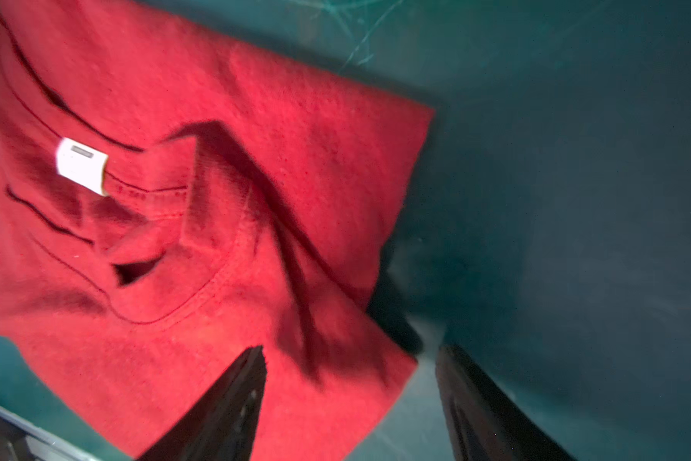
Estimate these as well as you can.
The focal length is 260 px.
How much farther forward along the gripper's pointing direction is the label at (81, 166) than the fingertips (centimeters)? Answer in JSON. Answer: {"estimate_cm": 5.7}
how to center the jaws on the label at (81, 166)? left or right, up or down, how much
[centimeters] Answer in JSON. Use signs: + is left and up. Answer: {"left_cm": 12.6, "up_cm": 5.6}
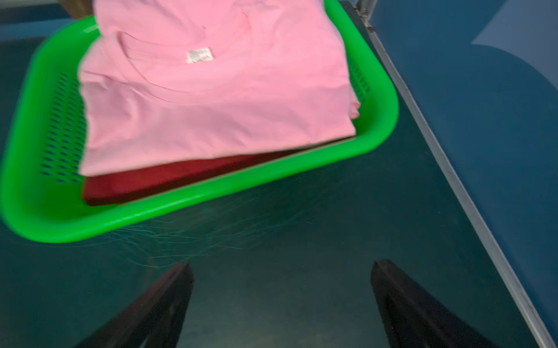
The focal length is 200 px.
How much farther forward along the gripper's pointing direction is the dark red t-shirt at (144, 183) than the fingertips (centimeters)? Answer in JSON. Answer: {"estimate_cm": 13.0}
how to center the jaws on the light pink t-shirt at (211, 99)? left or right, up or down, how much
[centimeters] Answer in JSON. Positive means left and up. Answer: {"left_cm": 8.8, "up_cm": 5.0}
